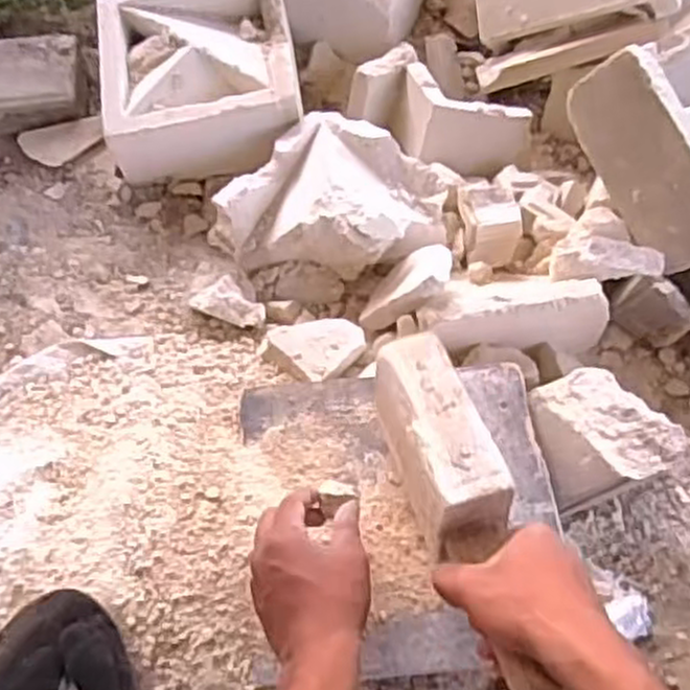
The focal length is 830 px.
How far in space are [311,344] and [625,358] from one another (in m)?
0.313

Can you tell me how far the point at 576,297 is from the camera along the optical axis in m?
0.754

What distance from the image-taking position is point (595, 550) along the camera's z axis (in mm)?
723

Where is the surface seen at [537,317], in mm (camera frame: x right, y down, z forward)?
(173, -25, 757)

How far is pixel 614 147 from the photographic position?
2.576 ft

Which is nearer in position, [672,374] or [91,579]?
[91,579]

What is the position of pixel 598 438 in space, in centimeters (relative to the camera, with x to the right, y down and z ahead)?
(20.6, 7.6, 68.7)

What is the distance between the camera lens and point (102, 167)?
0.909 meters

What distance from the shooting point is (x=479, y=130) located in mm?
877

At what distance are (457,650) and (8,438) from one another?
1.345ft

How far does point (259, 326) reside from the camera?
31.64 inches

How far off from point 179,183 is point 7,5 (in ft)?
1.153

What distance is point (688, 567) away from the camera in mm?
721

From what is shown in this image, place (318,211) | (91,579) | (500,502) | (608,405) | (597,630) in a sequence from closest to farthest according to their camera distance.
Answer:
(597,630)
(500,502)
(91,579)
(608,405)
(318,211)

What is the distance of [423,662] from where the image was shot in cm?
60.5

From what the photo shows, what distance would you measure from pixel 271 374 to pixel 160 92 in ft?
1.092

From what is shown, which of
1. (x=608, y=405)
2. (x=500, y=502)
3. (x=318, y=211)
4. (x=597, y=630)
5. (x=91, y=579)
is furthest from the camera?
(x=318, y=211)

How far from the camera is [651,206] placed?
0.781 m

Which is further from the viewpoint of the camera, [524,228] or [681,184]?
[524,228]

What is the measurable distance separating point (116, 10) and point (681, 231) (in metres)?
0.627

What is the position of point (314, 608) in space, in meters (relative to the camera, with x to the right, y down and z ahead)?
(-0.020, 0.167, 0.526)

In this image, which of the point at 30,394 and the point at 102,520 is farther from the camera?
the point at 30,394

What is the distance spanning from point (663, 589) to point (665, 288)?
10.45 inches
